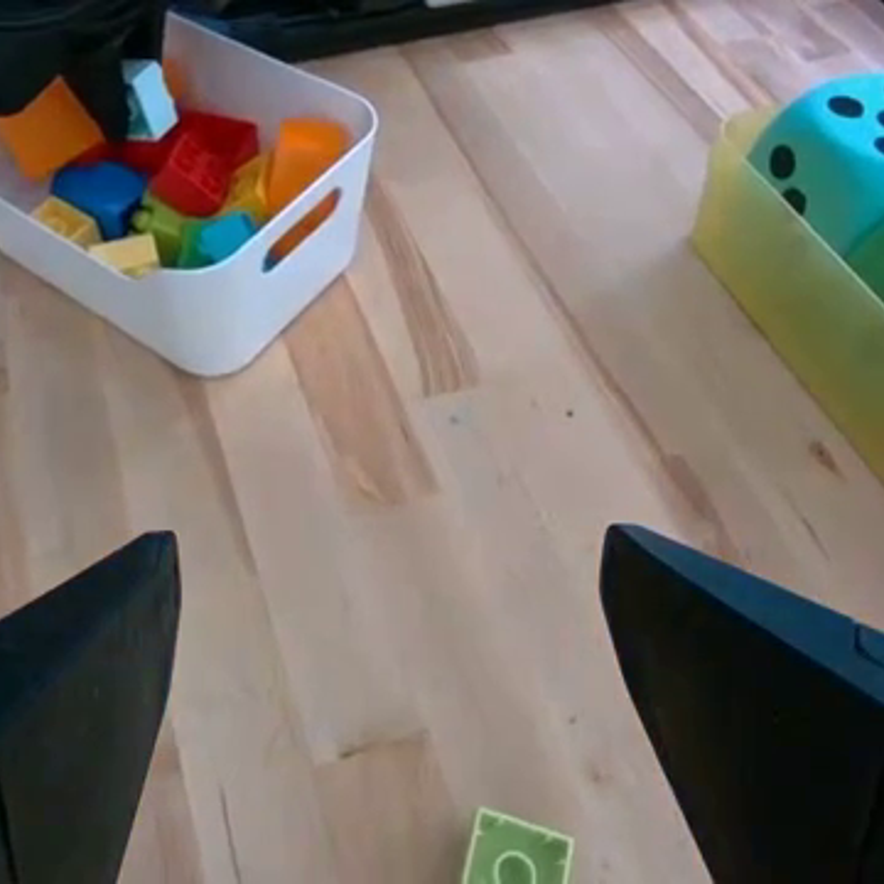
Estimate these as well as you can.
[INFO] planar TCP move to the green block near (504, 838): 4.5 centimeters right and 15.8 centimeters down
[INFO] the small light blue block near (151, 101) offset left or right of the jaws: 9.9 centimeters left
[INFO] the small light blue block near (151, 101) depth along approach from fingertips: 31.9 centimeters
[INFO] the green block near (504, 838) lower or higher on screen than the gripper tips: lower
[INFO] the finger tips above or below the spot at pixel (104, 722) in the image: above
